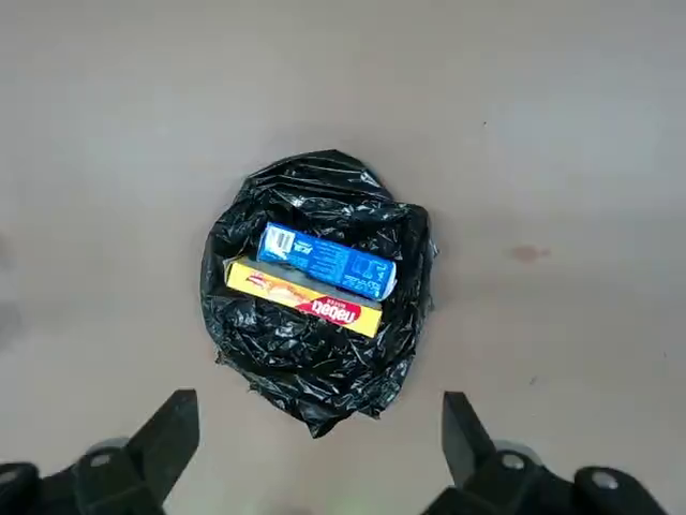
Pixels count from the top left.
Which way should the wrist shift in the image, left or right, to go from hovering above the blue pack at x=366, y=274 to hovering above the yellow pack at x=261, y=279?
left
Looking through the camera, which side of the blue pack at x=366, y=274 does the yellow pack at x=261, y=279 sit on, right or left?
left
